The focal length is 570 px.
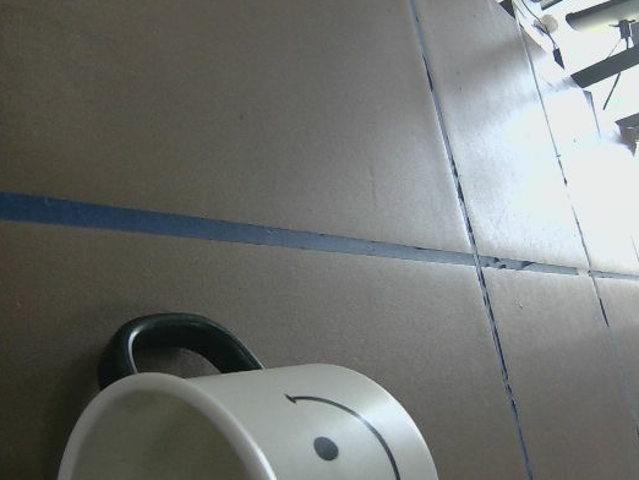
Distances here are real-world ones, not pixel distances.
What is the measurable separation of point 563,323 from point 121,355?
551 millimetres

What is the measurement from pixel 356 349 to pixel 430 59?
12.84 inches

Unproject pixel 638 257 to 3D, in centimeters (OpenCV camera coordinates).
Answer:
(59.9, 3.3, 109.1)

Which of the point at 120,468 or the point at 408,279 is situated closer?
the point at 120,468

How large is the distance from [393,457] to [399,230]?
0.241 metres

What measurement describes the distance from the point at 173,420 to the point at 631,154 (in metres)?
1.485

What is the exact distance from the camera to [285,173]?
1.027 feet

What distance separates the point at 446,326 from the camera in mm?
413

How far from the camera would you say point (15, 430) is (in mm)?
171

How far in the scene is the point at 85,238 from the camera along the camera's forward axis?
207 mm

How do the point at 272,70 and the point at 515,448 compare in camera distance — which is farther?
the point at 515,448

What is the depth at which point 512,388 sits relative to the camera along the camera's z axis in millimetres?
473

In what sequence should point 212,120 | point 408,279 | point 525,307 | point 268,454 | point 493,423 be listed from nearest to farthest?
point 268,454 < point 212,120 < point 408,279 < point 493,423 < point 525,307

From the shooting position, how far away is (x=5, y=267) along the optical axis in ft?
0.595

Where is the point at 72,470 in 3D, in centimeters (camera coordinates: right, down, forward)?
(-7.3, 6.8, 16.6)

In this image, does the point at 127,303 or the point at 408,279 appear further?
the point at 408,279

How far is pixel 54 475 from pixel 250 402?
78 millimetres

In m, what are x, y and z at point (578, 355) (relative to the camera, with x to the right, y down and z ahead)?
(0.284, 0.127, 0.637)

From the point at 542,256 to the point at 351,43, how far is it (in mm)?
350

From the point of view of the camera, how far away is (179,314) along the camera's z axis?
0.709 feet

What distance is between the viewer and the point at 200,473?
189 mm

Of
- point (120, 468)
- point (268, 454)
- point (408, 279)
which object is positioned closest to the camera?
point (268, 454)

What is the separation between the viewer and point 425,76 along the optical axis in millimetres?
515
